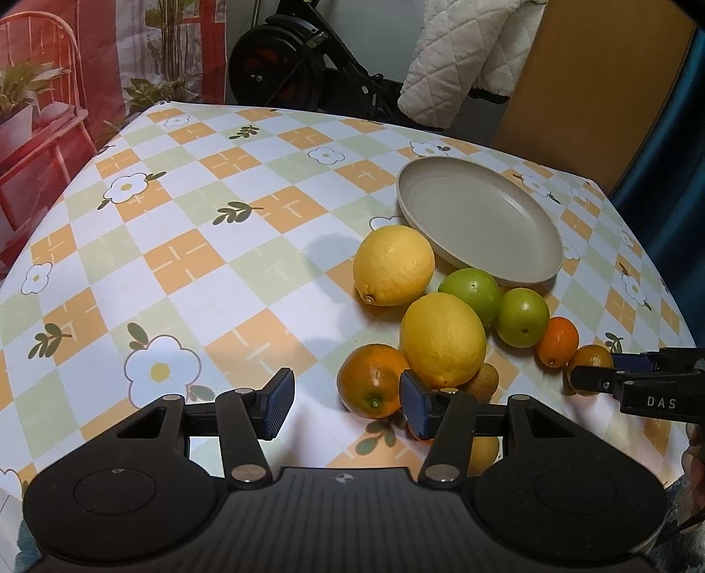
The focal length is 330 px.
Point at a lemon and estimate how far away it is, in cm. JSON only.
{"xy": [395, 261], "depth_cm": 21.5}
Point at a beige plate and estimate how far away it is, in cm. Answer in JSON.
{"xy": [476, 217], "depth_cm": 33.3}
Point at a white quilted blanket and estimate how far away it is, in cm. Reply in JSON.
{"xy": [471, 42], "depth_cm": 56.6}
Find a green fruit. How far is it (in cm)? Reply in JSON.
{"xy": [476, 287], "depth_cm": 22.5}
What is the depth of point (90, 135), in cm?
57.9
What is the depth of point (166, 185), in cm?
30.1
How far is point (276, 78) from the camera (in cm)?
103.9
